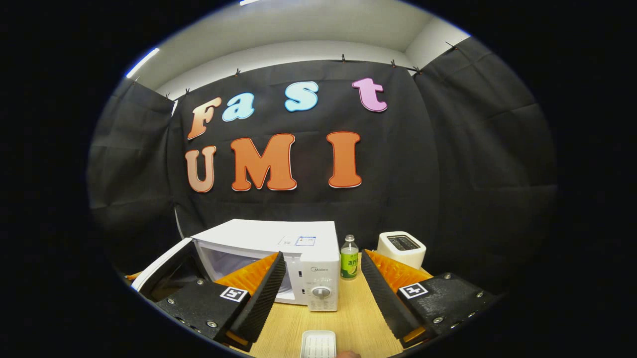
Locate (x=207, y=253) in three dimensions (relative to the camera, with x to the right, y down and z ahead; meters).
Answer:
(-0.364, 0.259, 0.367)

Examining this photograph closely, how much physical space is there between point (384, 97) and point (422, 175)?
1.834 feet

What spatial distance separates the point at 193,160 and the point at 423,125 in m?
1.422

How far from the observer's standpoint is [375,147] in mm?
753

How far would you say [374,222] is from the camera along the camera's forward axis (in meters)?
0.749

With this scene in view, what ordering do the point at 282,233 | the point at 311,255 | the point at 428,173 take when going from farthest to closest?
the point at 428,173, the point at 282,233, the point at 311,255

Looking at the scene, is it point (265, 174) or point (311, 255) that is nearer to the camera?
point (311, 255)

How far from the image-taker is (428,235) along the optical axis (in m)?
0.716

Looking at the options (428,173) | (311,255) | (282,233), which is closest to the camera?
(311,255)

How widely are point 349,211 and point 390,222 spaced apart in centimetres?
23.4

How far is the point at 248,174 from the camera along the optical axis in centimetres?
79.2

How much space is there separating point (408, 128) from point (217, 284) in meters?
0.971

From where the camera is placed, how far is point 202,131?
767 millimetres

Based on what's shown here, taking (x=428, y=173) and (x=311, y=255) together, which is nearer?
(x=311, y=255)

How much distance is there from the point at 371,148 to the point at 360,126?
0.146m

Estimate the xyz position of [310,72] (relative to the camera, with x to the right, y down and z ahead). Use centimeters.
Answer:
(-5.8, -77.8, 76.4)

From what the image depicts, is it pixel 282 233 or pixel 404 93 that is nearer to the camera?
pixel 282 233

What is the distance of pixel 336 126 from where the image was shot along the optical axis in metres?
0.761

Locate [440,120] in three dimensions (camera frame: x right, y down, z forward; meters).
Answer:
(0.712, -0.422, 0.670)

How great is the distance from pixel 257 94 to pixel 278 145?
0.432m

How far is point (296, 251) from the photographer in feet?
1.040

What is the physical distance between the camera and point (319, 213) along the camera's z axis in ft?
2.513

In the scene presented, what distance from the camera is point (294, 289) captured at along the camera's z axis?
0.309 meters
